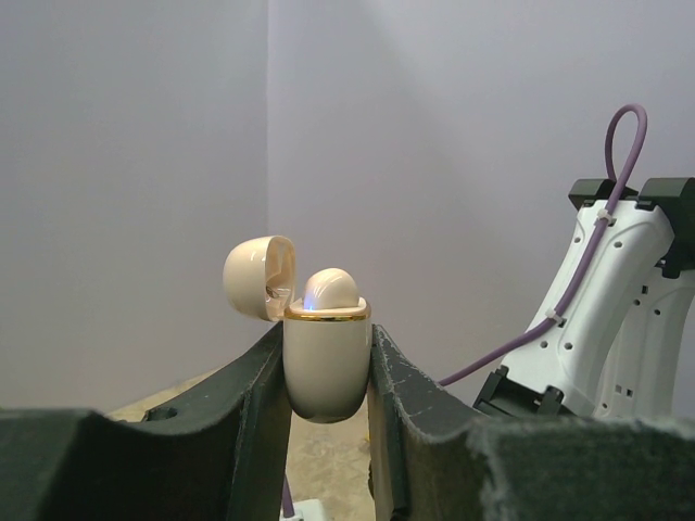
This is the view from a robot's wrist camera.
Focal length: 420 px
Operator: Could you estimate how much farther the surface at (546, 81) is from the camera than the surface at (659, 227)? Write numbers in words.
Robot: Three hundred fifty-four millimetres
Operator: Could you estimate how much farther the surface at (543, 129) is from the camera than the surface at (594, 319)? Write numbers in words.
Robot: Three hundred eighty-two millimetres
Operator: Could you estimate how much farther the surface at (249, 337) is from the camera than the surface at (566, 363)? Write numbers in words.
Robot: Seven hundred thirty-two millimetres
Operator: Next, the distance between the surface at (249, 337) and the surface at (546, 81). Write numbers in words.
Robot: Eight hundred thirty millimetres
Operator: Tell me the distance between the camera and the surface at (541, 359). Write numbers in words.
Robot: Three hundred twenty-seven millimetres
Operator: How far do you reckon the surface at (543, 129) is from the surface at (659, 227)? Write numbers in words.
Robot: Four hundred twenty-three millimetres
